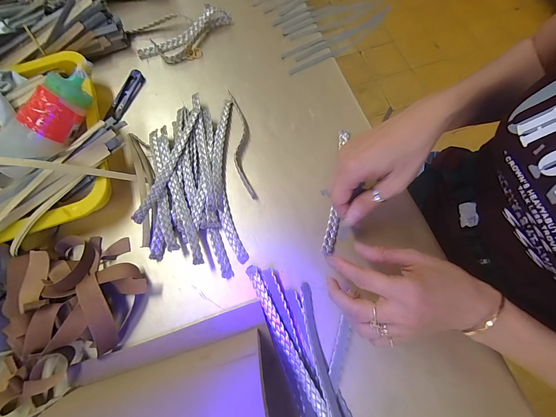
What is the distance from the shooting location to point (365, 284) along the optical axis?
0.233m

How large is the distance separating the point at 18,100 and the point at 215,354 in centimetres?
38.2

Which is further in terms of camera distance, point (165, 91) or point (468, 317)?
point (165, 91)

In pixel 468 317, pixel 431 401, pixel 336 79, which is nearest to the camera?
pixel 468 317

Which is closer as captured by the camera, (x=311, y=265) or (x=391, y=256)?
(x=391, y=256)

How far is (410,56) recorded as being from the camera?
4.148 feet

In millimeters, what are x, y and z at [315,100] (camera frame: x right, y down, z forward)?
(55, -155, 376)

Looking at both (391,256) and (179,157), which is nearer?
(391,256)

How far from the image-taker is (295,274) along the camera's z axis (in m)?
0.303

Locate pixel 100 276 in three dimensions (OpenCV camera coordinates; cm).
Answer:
(-18.9, 7.2, 27.8)

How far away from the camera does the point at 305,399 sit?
9.83 inches

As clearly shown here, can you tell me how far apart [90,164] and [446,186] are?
0.443 metres

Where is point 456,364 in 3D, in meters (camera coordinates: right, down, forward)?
(0.180, 0.157, 0.264)

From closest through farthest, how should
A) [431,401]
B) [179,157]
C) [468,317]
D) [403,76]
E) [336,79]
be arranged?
[468,317] < [431,401] < [179,157] < [336,79] < [403,76]

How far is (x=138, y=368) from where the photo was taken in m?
0.258

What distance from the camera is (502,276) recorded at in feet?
0.956

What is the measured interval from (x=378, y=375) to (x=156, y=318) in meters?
0.244

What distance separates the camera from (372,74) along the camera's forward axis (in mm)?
1242

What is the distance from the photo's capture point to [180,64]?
1.332 ft

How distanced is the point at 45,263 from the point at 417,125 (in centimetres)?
40.2

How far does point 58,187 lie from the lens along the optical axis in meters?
0.295

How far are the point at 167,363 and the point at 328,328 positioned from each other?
166mm

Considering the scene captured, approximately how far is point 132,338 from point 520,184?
0.394m
